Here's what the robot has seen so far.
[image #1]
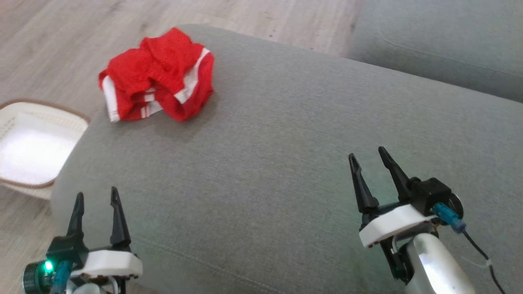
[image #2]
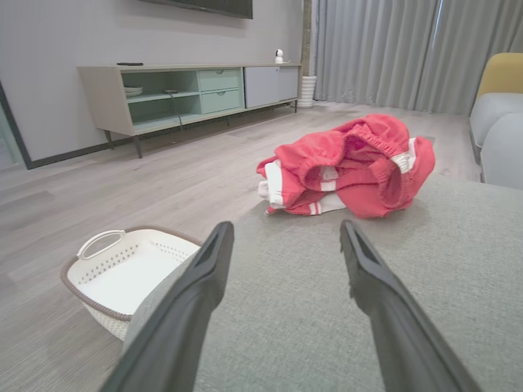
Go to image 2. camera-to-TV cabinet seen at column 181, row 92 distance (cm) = 178.2
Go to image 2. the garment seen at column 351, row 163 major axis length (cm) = 21.4
